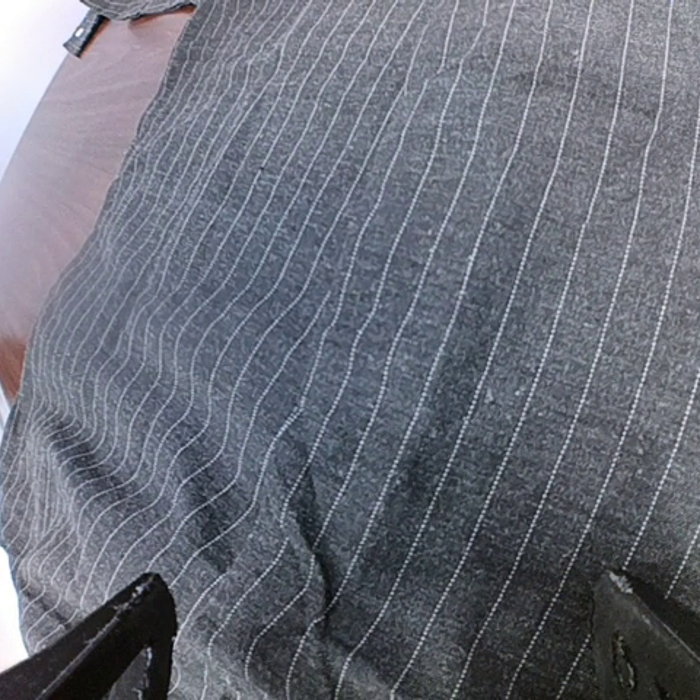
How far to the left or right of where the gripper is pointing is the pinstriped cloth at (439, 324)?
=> 1.3 cm to the right.
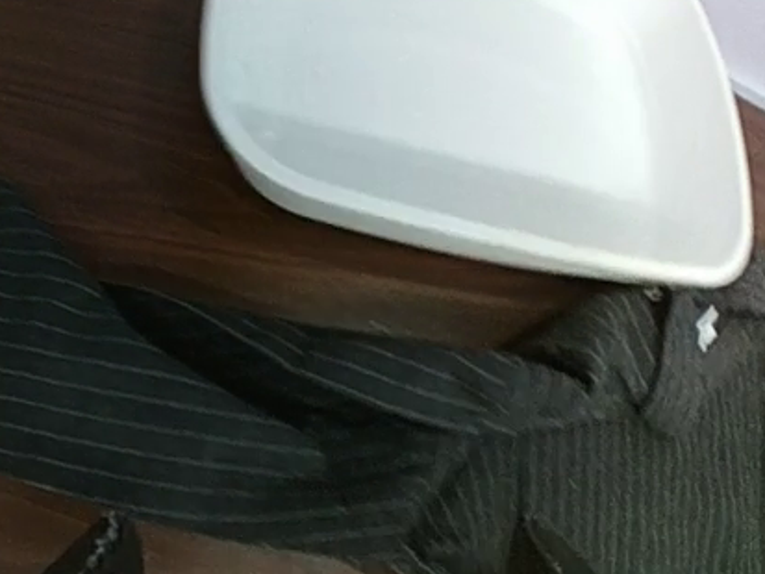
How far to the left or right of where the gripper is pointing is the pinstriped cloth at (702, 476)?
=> 27.1 cm to the right.
